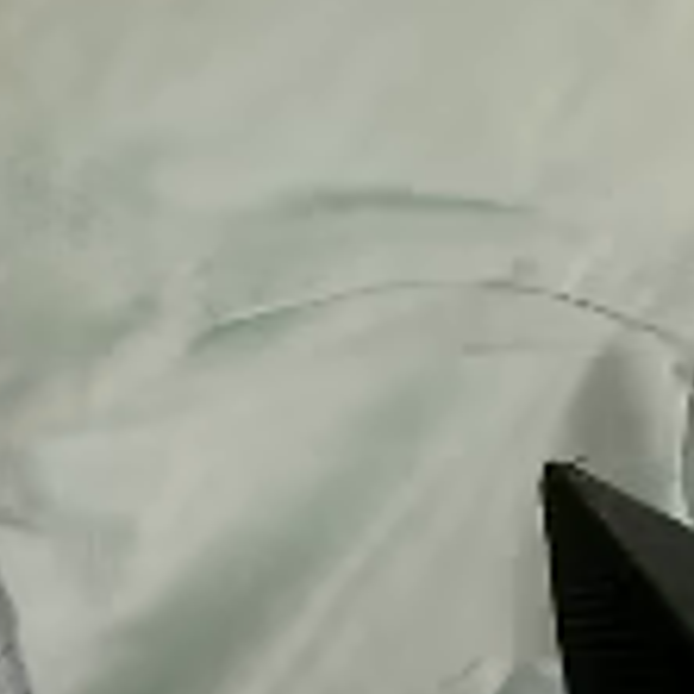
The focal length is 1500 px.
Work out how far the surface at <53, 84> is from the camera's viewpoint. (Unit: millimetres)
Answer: 196 millimetres.
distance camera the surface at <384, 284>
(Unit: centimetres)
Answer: 27.4 centimetres.
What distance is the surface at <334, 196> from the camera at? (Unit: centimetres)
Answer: 25.0 centimetres.
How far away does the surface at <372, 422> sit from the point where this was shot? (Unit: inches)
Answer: 11.7 inches.
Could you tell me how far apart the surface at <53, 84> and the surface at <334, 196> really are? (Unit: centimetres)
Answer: 6.6 centimetres.
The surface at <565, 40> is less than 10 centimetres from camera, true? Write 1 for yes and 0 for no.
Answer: 0
